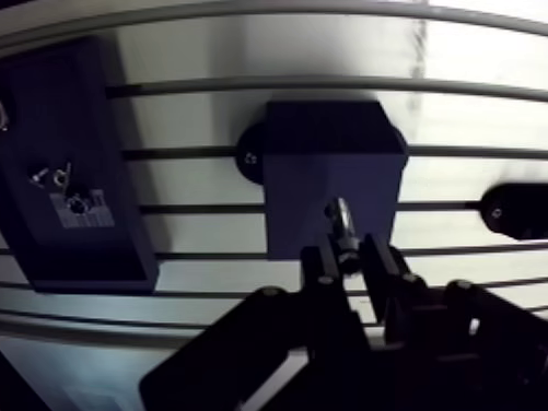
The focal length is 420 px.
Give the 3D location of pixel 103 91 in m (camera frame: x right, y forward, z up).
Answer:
(-0.109, 0.247, 0.074)

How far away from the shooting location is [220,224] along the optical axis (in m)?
0.330

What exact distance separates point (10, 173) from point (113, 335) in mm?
220

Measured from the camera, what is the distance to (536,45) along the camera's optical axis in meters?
0.232

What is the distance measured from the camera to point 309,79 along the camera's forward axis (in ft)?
0.865

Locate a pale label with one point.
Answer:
(83, 210)

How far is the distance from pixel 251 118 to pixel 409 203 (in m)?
0.141

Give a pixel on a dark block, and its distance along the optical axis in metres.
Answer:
(305, 186), 0.222 metres

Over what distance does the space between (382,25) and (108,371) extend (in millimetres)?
468

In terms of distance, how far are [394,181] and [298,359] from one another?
269 millimetres

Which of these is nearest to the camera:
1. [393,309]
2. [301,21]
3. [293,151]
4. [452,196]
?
[393,309]

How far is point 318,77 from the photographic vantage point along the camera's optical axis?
0.859 ft

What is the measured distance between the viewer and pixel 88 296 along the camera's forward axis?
0.391 m

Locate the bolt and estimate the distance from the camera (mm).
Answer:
(341, 222), 189 mm

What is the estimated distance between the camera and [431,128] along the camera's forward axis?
0.902 ft

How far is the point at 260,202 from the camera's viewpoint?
1.044ft

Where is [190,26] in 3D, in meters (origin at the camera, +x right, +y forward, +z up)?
(-0.051, 0.236, 0.109)

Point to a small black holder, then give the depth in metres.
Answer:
(531,210), 0.289 metres

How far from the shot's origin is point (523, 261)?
0.355 meters

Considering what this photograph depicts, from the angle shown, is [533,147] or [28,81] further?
[533,147]

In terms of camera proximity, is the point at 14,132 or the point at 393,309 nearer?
the point at 393,309
